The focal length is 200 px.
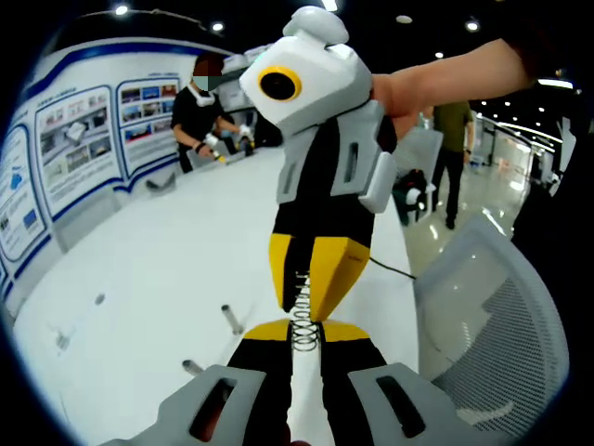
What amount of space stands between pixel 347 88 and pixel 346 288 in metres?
0.111

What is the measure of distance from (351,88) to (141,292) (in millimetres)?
448

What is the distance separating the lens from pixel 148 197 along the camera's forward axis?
2.599 feet

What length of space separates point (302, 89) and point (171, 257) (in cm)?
43.7

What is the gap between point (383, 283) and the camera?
0.302 m

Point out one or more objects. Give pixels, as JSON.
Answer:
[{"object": "small steel coil spring", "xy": [303, 321]}]

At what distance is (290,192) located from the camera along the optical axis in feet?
0.424

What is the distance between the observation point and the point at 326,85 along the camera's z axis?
9.0 centimetres

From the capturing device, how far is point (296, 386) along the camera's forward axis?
17.1 centimetres

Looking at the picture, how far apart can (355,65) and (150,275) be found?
1.553ft

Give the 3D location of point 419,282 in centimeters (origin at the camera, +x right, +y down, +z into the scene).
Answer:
(20.6, 9.5, 28.4)

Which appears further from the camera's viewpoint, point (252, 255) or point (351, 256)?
point (252, 255)

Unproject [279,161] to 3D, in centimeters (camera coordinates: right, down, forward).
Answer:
(-12.1, -39.5, 112.4)

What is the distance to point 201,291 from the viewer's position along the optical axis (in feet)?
0.990

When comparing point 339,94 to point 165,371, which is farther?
point 165,371

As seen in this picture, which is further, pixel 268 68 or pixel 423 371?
pixel 423 371

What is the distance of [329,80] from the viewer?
0.086 meters

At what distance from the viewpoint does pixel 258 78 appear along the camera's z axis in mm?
90
